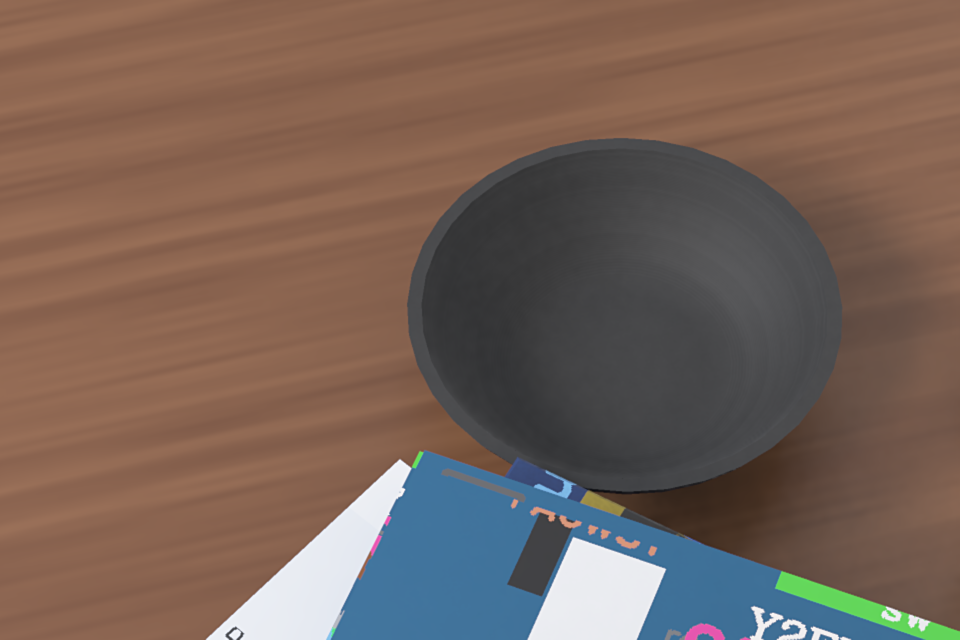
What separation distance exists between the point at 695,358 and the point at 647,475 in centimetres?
3.6

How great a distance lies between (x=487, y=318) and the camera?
0.517 metres

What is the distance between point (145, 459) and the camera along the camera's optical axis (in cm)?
50.7

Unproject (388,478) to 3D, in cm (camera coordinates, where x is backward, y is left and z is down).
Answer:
(-45.1, 1.7, 3.0)

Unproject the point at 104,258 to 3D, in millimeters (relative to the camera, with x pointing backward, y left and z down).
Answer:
(-538, 84, -14)

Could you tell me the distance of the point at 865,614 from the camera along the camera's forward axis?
415mm

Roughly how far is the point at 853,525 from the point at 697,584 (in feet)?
0.279

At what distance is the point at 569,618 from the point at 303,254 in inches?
5.88

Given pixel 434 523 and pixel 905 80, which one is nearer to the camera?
pixel 434 523

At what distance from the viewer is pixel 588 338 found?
0.518 m

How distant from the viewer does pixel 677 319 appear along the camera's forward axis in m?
0.521

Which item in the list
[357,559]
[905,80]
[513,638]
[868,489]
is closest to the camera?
[513,638]

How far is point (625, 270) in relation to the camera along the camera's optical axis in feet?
1.732

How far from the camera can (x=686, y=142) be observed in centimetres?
55.5

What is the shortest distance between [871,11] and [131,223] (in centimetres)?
18.4

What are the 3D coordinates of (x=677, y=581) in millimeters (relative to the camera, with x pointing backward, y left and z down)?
(-420, -35, 46)

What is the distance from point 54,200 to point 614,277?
0.130 m

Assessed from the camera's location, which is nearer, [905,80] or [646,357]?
[646,357]

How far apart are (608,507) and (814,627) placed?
0.205 feet

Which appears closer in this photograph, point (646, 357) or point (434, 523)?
point (434, 523)

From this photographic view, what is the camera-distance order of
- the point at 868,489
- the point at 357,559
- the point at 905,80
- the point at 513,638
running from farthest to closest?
the point at 905,80 > the point at 868,489 > the point at 357,559 > the point at 513,638

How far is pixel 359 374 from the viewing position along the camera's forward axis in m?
0.519

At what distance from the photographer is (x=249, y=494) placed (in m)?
0.502
